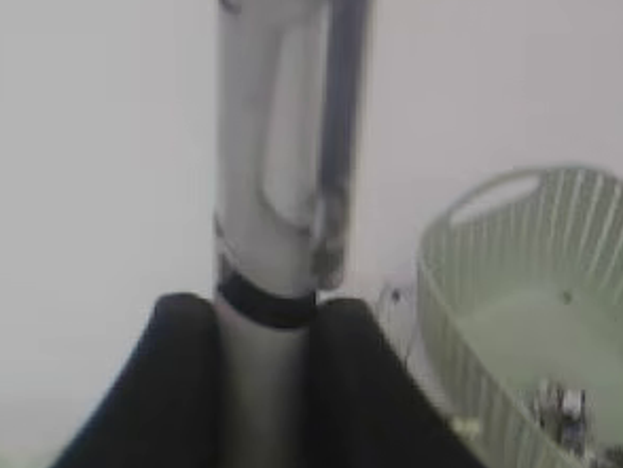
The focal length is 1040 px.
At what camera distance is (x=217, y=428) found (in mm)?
116

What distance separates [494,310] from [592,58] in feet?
0.918

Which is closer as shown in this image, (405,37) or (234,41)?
(234,41)

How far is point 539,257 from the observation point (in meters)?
0.707

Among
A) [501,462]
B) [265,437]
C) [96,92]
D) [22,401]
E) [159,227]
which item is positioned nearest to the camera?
[265,437]

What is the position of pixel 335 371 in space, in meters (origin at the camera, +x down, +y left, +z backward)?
(0.013, -0.002, -0.102)

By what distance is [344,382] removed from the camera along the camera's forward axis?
0.099 m

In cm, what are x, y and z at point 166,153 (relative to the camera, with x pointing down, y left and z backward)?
(-6.1, 11.1, -78.9)

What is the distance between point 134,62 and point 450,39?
10.56 inches

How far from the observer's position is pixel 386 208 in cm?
75.9

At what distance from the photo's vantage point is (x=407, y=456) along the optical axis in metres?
0.088

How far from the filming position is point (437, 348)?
616mm

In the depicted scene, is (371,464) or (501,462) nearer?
(371,464)

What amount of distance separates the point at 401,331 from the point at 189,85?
0.921 feet

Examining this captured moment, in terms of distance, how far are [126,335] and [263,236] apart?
0.593 metres

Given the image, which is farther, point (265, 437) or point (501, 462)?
point (501, 462)

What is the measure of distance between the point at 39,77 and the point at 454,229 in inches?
15.21

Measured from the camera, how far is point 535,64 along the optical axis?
86.4 cm

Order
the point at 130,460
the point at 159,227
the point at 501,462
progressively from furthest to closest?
the point at 159,227, the point at 501,462, the point at 130,460

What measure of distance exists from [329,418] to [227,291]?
2.0 centimetres

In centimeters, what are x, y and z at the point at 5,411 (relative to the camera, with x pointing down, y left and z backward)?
(10.8, 18.7, -64.8)

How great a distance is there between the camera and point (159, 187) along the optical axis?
0.767m

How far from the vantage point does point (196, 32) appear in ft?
2.890
